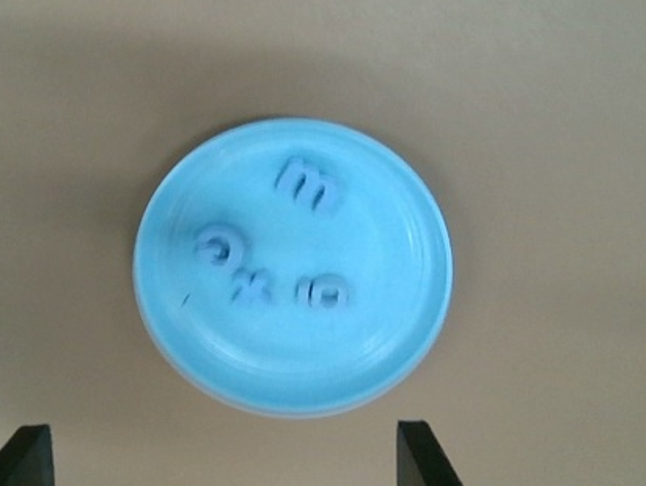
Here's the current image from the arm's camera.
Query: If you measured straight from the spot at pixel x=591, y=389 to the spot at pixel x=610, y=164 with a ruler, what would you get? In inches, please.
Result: About 6.2 inches.
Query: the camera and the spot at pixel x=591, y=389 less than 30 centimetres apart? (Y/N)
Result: N.
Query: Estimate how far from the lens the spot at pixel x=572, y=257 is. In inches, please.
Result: About 15.9 inches.
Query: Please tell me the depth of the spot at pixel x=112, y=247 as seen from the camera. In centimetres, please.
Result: About 39.8 centimetres.
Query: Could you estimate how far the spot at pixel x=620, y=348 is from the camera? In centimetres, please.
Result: About 42.6 centimetres.
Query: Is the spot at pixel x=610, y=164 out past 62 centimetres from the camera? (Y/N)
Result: N.
